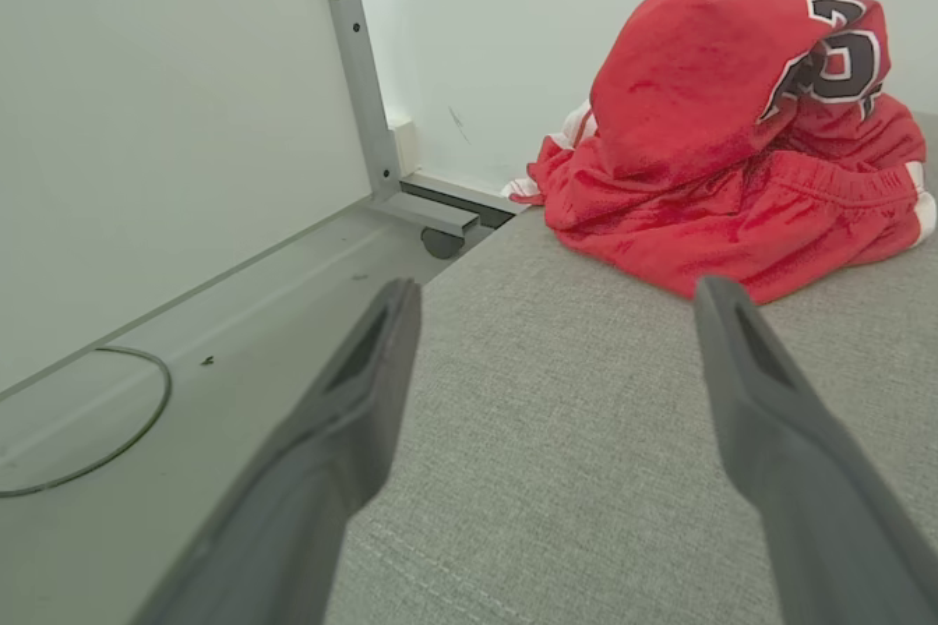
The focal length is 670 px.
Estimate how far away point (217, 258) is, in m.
0.846
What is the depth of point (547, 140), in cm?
47.3
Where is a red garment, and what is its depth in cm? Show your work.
Location: (744, 175)
Edge pixels: (590, 99), (922, 186)
Size in pixels = √((922 − 590)² + (186 − 99)²) = 343 px
Actual size ≈ 17.1 cm
Distance = focal length × actual size / size in pixels = 670 × 17.1 / 343 = 33.4 cm
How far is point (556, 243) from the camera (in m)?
0.396
